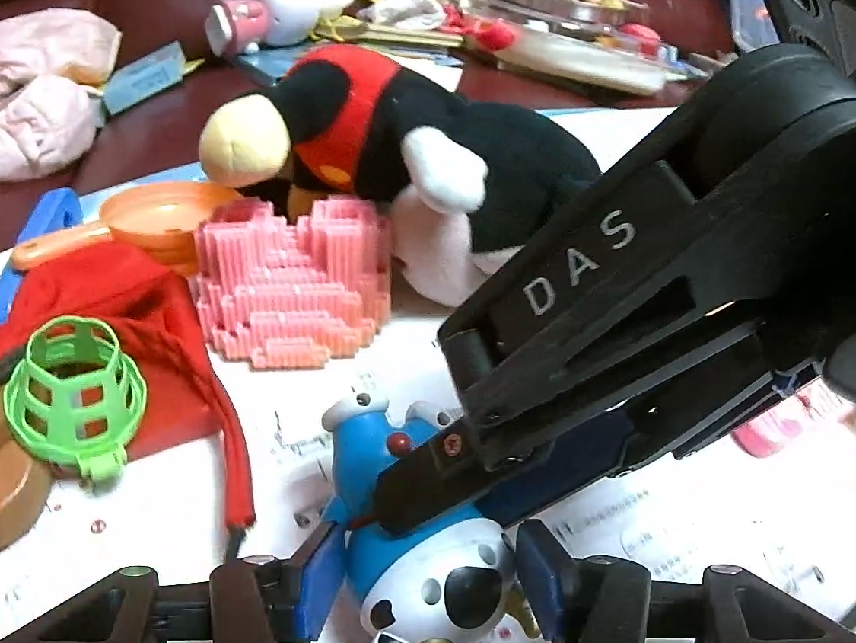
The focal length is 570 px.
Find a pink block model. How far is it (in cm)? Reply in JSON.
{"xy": [297, 279], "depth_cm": 24.5}
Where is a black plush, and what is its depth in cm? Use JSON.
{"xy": [442, 142], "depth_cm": 20.5}
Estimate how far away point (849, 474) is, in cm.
24.0
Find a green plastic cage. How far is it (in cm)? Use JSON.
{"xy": [73, 386], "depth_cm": 17.8}
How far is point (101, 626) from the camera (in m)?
0.081
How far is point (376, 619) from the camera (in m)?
0.136
